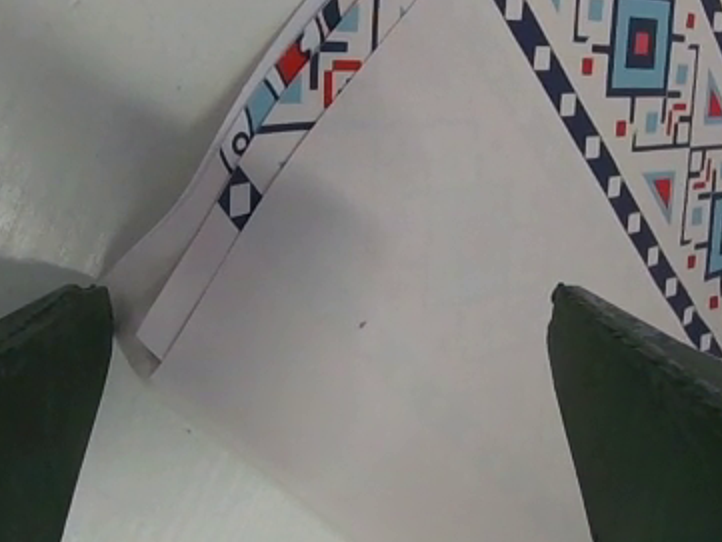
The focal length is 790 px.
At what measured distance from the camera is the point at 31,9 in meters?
0.132

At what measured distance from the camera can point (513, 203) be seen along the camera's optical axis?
0.223 m

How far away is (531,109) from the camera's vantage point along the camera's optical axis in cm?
22.0

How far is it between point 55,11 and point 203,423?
0.091m

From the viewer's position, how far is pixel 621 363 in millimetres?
114

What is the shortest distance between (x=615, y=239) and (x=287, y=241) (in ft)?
0.418

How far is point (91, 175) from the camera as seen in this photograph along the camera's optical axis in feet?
0.476

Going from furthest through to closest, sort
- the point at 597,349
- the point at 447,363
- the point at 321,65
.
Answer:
the point at 447,363 > the point at 321,65 > the point at 597,349

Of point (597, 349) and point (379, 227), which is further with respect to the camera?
point (379, 227)

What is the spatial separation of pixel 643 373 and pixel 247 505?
0.109 meters

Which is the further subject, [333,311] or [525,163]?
[525,163]

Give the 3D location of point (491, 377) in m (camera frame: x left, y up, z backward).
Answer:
(-0.037, -0.030, -0.231)

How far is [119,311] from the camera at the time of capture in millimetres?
155

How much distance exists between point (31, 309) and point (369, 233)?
0.289 feet

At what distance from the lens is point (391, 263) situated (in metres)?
0.198

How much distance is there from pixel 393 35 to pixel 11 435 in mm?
124

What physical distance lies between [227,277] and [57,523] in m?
0.061

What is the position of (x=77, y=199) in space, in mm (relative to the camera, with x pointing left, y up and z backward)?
(54, 14, -145)

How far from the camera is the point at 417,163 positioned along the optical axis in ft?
0.646

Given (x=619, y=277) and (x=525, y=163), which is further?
(x=619, y=277)

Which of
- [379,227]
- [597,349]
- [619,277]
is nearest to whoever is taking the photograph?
[597,349]

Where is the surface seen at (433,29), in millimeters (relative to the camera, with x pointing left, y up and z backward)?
(-18, 60, -191)

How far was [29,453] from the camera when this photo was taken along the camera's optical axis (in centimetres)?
11.4
